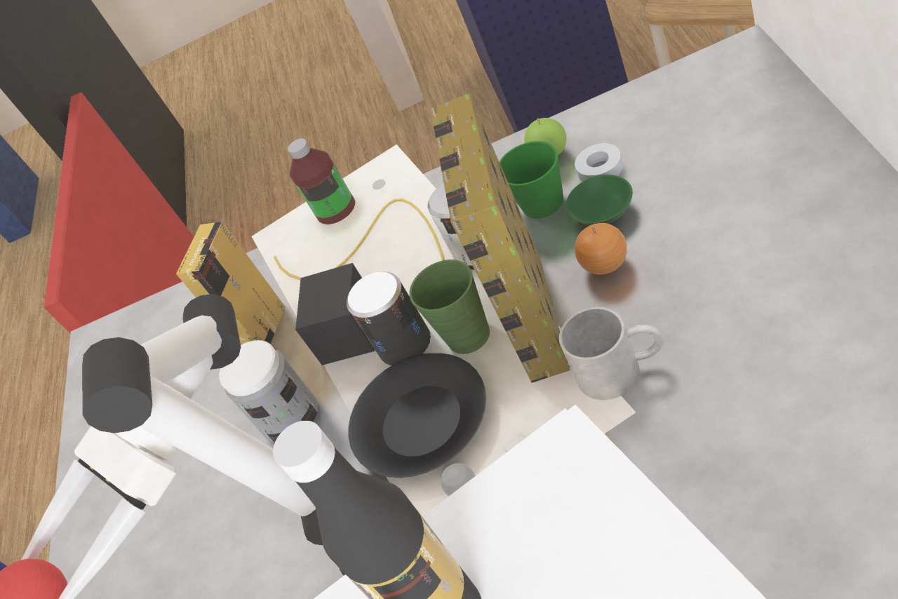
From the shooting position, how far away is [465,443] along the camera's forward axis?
111.7 centimetres

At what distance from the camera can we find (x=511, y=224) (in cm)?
105.1

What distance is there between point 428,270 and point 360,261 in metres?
0.237

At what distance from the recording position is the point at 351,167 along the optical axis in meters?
3.030

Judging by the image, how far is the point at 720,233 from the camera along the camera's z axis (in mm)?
1215

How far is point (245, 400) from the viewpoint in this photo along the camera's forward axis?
1175mm

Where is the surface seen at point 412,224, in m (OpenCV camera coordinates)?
(-0.054, -0.111, 1.438)

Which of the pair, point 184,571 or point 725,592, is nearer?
point 725,592

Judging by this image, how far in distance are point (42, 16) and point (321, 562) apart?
2.165 meters

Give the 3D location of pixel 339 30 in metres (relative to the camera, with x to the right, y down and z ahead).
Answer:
(-0.409, -1.002, 3.624)

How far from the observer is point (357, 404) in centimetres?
121.6

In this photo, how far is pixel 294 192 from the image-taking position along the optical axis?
305.2 cm

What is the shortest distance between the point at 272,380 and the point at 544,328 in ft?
1.103

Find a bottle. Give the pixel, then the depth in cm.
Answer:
[369,524], 57.4 cm

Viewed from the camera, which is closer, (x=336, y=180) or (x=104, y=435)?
(x=104, y=435)

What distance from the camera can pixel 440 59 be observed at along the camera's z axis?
10.657 ft

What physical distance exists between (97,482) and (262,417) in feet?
0.963

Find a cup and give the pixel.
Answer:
(457, 317)
